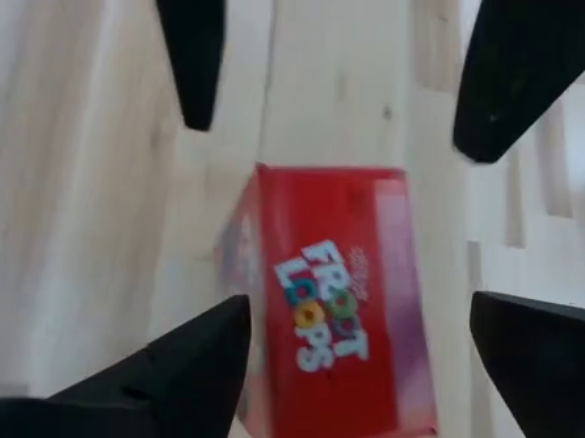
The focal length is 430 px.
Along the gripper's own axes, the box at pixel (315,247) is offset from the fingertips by 0.012 m left, 0.018 m up and 0.001 m forward.
